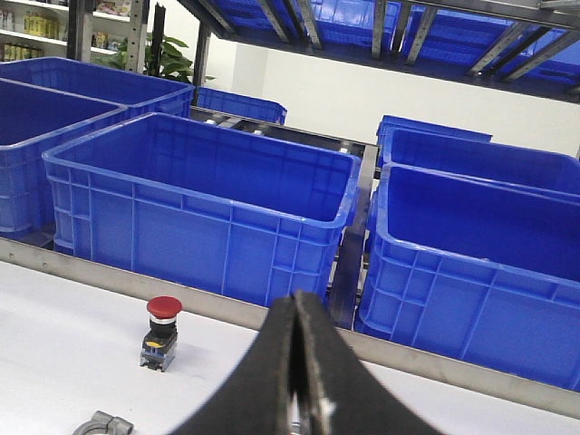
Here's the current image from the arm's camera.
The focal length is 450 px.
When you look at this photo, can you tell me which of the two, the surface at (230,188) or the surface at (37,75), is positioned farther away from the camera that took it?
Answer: surface at (37,75)
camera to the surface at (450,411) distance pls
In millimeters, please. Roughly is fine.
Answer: 534
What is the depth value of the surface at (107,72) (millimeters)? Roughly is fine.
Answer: 1221
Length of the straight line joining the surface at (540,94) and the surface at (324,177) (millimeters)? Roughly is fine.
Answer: 1788
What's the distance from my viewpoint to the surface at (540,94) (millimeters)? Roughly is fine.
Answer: 2145
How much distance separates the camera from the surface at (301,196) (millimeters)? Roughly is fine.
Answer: 872
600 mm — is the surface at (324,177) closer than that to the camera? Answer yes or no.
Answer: no
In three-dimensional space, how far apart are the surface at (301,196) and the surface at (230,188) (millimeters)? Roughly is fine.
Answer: 145
